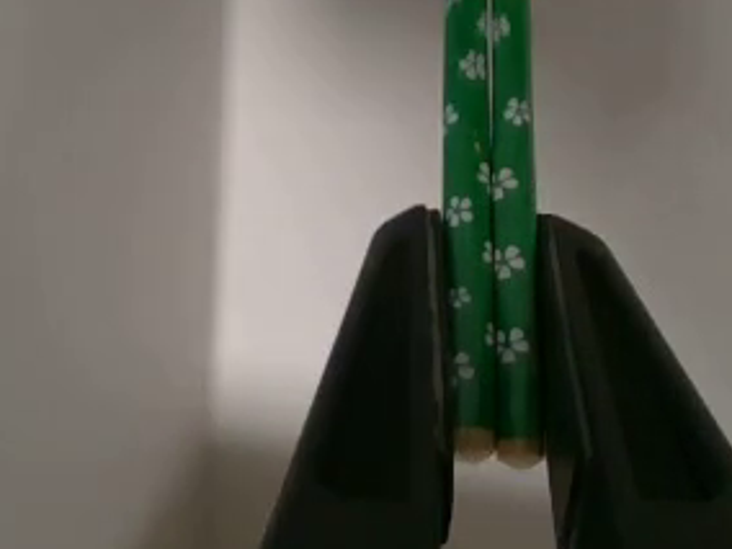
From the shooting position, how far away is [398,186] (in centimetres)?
22.9

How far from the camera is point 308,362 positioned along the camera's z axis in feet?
0.805

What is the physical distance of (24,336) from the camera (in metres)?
0.169

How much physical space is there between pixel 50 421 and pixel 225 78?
4.03 inches

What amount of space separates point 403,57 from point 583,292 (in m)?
0.130

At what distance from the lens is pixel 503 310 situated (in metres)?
0.115

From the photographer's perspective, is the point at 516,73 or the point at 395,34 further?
the point at 395,34

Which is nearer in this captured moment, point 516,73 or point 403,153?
point 516,73

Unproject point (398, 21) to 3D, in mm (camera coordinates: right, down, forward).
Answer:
(9, -66, 221)

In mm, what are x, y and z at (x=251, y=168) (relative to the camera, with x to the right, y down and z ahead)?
(-32, -30, 238)

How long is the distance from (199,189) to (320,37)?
5.2 centimetres

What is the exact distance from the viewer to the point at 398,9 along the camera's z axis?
0.723ft

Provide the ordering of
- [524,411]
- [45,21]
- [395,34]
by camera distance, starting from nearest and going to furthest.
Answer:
[524,411] → [45,21] → [395,34]

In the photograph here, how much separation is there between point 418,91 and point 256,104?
0.149ft

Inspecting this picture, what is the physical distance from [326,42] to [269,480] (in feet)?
0.425

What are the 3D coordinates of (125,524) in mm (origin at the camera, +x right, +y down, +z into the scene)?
(-60, 63, 217)

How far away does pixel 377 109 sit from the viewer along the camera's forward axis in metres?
0.226

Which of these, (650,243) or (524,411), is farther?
(650,243)

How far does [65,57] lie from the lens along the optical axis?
168mm

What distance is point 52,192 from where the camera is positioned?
170 mm

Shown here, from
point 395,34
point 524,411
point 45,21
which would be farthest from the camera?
point 395,34

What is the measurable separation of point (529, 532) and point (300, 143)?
126mm

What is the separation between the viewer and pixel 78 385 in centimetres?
18.9
